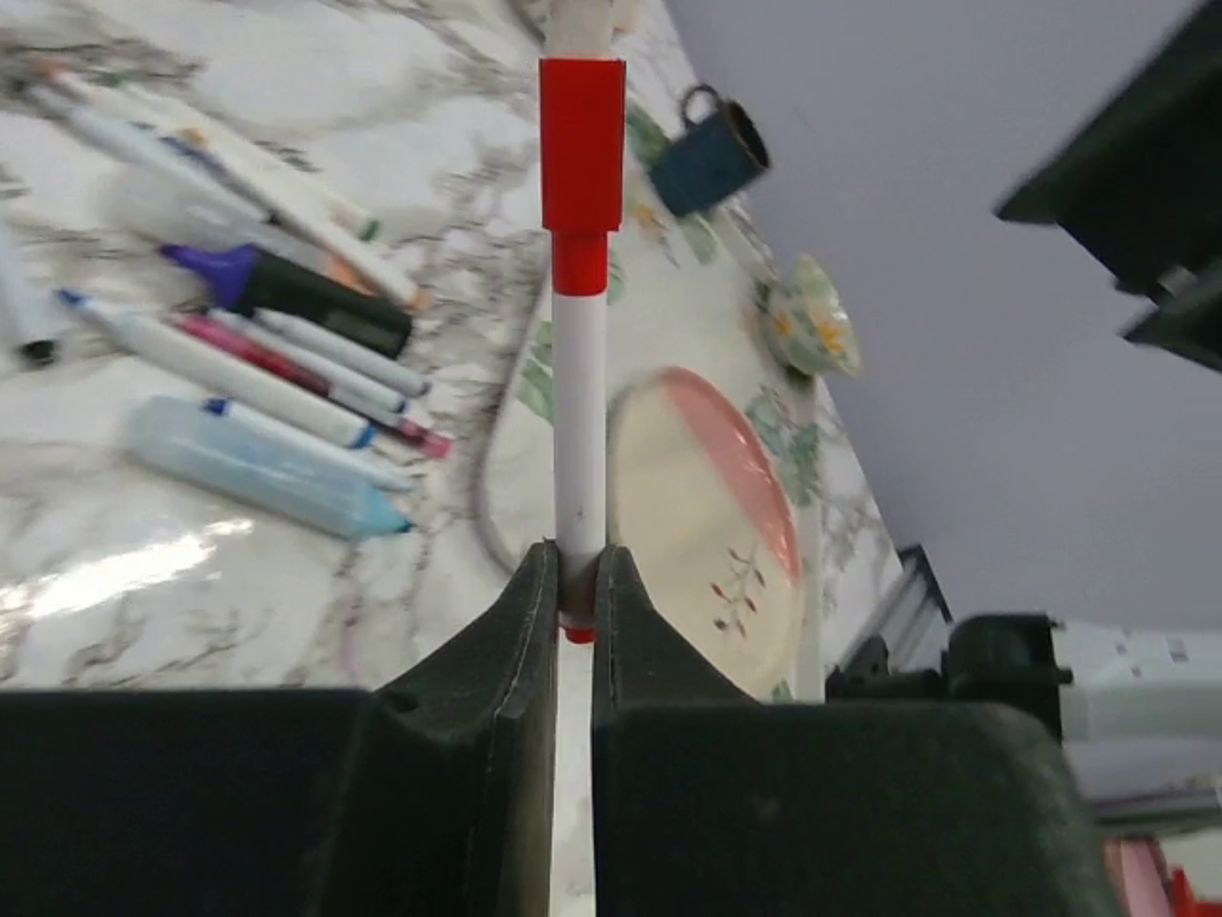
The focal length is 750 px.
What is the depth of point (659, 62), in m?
0.727
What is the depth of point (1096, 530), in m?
0.722
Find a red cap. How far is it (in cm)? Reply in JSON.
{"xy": [581, 169], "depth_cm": 10.5}
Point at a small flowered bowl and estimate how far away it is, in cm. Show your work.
Location: (812, 316)
Opposite edges: (787, 278), (825, 374)
Span in the image = √((825 − 787)² + (374 − 278)²) = 103 px
Actual span ≈ 9.0 cm
Distance = focal length × actual span / span in the image = 750 × 9.0 / 103 = 65.5 cm
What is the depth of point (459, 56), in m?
0.457
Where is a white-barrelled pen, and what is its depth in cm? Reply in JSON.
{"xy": [579, 421], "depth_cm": 12.6}
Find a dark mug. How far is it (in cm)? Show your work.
Location: (707, 153)
Opposite edges: (653, 186), (748, 115)
Span in the image = √((748 − 653)² + (186 − 115)²) = 119 px
Actual span ≈ 9.3 cm
Distance = focal length × actual span / span in the image = 750 × 9.3 / 119 = 58.6 cm
